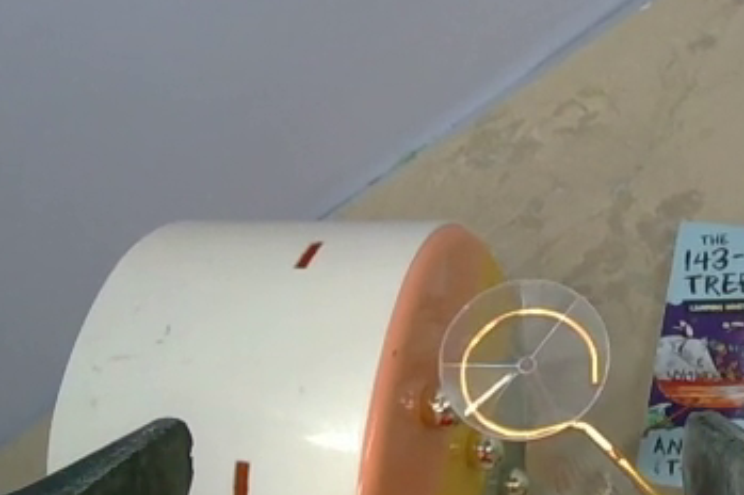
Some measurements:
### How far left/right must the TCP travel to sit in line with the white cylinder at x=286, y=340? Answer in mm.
left: 77

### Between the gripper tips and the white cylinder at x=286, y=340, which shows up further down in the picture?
the gripper tips

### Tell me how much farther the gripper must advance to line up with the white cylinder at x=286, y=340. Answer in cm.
15.5

